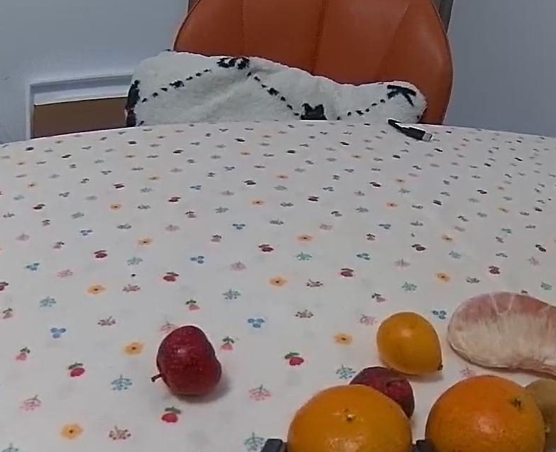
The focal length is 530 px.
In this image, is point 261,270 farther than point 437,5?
No

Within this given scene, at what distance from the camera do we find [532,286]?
0.912 ft

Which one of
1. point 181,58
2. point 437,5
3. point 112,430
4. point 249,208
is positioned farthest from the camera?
point 437,5

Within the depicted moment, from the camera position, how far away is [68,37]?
1.475 m

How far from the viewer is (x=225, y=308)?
240 mm

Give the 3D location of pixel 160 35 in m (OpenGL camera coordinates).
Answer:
(-0.373, 0.600, -1.562)

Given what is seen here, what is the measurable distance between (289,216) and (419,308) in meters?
0.106

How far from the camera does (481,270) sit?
0.943ft

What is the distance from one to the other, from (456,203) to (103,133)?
0.978 ft

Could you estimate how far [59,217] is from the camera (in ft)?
1.015

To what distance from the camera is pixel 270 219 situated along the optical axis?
320mm

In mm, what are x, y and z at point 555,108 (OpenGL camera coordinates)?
(738, 352, -1294)

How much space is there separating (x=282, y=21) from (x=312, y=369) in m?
0.832

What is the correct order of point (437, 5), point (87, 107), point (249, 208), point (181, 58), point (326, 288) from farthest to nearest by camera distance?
point (437, 5) → point (87, 107) → point (181, 58) → point (249, 208) → point (326, 288)

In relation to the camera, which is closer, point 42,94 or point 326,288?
point 326,288

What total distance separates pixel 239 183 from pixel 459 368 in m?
0.204

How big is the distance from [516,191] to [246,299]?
10.70 inches

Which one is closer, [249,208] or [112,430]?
[112,430]

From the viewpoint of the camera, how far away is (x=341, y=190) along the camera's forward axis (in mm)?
366

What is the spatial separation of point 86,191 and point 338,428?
266 millimetres

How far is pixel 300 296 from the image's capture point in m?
0.252

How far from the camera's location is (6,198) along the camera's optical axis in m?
0.330

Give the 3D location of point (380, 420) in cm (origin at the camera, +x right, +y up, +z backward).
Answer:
(2.7, -5.2, -13.5)
